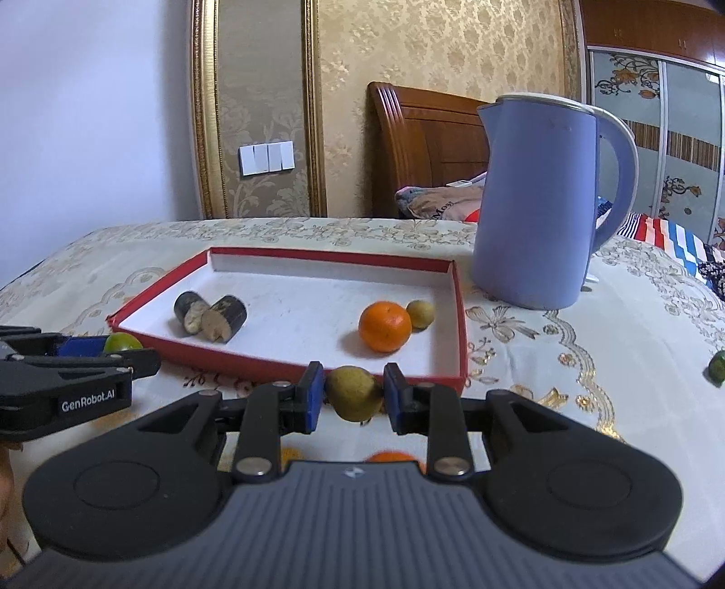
The picture puts point (180, 316) at a depth of 12 in.
Measured from the camera, point (600, 308) is 13 in away.
From the lens, point (221, 235) is about 23 in away.
Point (529, 60) is at a depth of 64 in.
Measured from the camera, point (520, 62) is 62 in away.
In camera coordinates, point (542, 205) has a depth of 12 in.
The depth at point (359, 362) is 11 in.
